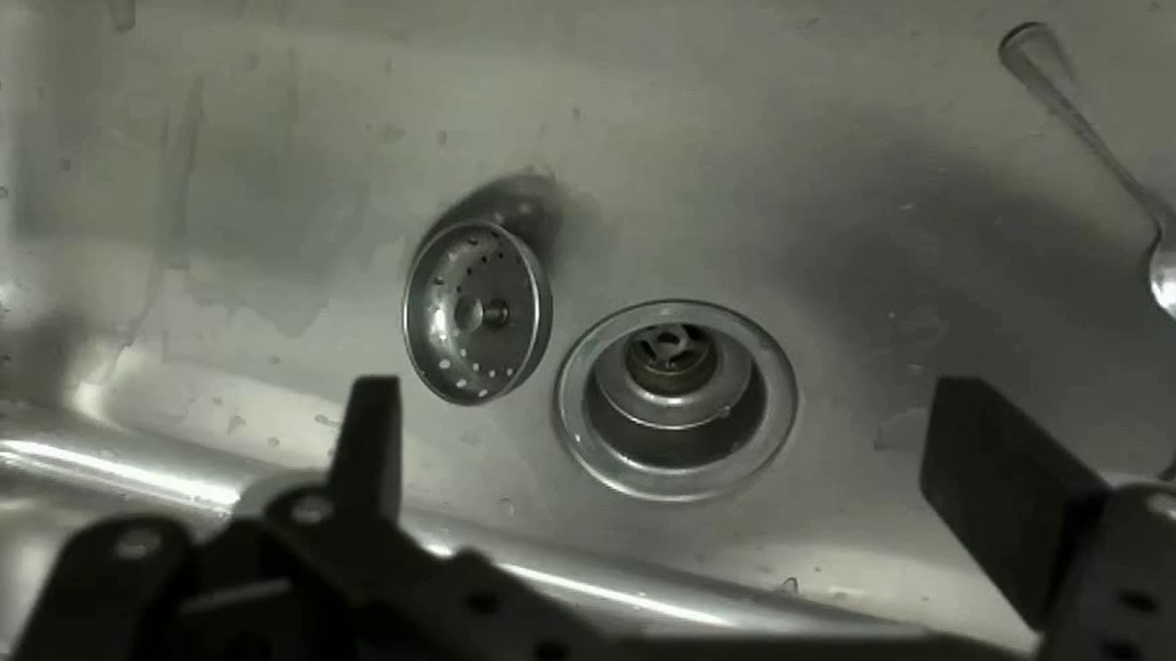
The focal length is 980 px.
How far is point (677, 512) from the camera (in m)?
0.503
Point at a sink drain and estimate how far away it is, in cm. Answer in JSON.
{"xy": [673, 377], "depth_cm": 48.1}
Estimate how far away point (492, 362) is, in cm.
43.7
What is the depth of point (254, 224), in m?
0.454
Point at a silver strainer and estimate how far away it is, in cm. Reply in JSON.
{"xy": [478, 297], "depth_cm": 44.5}
